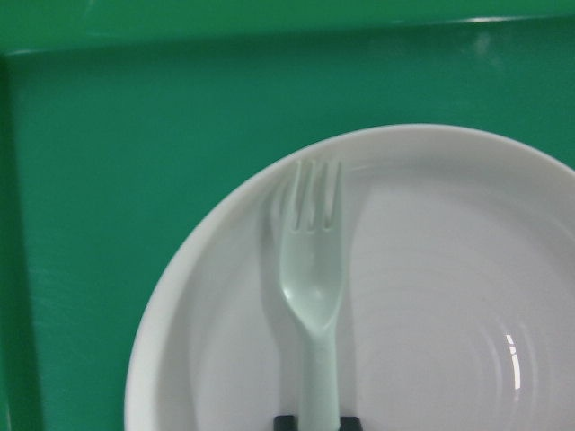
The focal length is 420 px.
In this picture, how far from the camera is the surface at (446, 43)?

The surface at (446, 43) sits about 15.3 centimeters away.

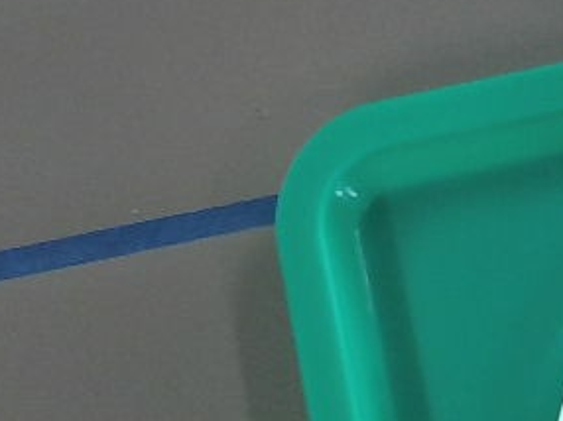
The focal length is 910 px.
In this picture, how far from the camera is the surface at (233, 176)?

The surface at (233, 176) sits about 30.8 centimeters away.

